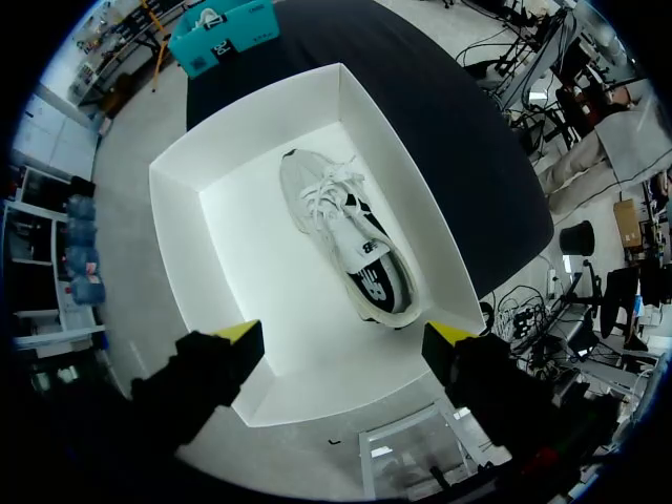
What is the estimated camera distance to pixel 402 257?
0.256 m

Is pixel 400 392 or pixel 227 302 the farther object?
pixel 400 392

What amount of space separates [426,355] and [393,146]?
8.50 inches

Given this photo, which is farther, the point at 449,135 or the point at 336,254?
the point at 449,135

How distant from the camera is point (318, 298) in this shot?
0.337 meters

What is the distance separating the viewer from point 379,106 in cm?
36.4

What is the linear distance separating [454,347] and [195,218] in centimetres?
38.7

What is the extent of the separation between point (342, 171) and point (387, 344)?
0.809ft

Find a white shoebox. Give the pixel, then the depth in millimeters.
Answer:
[180, 225], 260 millimeters

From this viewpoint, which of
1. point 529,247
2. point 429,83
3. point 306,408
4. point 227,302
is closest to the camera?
point 306,408

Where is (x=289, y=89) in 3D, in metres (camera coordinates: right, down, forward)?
(-0.069, -0.213, 0.237)

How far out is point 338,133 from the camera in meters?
0.358

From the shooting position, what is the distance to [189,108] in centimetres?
37.6

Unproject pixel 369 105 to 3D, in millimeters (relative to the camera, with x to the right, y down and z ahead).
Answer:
(34, -172, 228)

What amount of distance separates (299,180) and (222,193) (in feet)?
0.556

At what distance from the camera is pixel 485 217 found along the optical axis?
34.6cm

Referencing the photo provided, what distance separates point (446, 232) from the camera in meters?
0.205

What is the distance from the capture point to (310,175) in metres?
0.288
